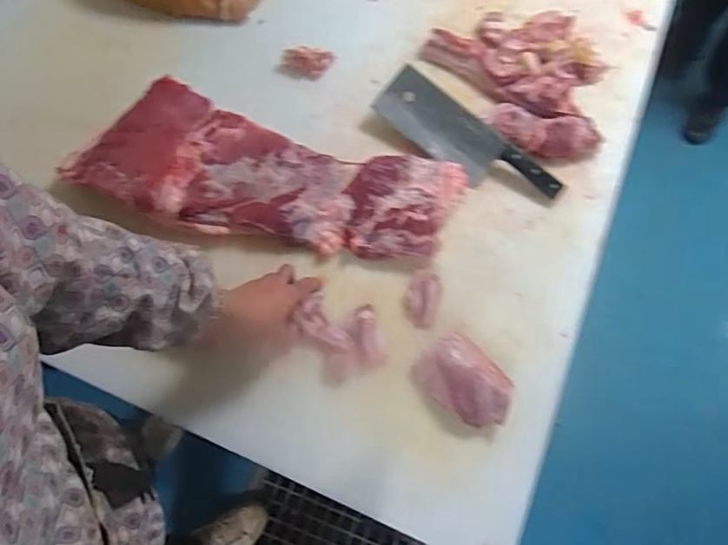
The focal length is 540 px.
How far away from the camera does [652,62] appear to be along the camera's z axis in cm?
110.9

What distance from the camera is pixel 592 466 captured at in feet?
5.19

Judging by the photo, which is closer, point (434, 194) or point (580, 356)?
point (434, 194)

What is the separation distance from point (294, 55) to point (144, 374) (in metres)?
0.61

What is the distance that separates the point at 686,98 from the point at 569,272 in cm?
157.4

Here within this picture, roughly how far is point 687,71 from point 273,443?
2058 mm

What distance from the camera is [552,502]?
60.60 inches

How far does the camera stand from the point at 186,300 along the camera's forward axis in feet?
1.81

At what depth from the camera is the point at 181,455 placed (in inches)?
56.22

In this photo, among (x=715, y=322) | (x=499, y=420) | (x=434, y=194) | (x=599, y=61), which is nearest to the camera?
(x=499, y=420)

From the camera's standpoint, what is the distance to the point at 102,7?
1027mm

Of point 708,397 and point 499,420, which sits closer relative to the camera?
point 499,420

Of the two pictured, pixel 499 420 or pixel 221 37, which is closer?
pixel 499 420

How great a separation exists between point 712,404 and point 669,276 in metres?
0.40

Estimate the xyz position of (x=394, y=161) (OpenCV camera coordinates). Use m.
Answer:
(0.049, -0.177, 0.866)

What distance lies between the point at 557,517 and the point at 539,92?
1162 mm

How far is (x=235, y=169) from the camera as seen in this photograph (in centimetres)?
86.0

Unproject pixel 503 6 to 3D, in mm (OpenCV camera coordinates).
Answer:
(281, -537, 1097)

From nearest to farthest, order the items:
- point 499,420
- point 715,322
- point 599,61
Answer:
point 499,420 < point 599,61 < point 715,322

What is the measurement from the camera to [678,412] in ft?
5.23

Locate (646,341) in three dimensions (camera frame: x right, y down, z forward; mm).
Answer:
(881, 215, 1693)

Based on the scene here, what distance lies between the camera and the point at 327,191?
85.5 centimetres

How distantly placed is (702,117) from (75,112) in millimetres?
1944
